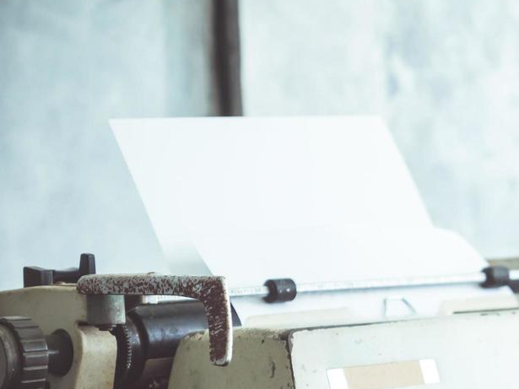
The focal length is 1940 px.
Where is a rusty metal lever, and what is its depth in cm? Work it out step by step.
Pixel: (175, 288)
Edges: (81, 276), (233, 326)
Span in pixels = √((233 − 81)² + (326 − 276)²) = 160 px
Physical span ≈ 6.9 cm
Depth = focal length × physical span ÷ span in pixels = 1940 × 6.9 ÷ 160 = 83.7 cm
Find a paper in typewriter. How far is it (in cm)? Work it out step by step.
Pixel: (294, 210)
Edges: (122, 151), (505, 292)
Span in pixels = √((505 − 122)² + (292 − 151)²) = 408 px
Physical span ≈ 21.2 cm
Depth = focal length × physical span ÷ span in pixels = 1940 × 21.2 ÷ 408 = 100.8 cm
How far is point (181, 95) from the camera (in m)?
1.18
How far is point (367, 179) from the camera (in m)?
1.07
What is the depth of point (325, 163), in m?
1.06
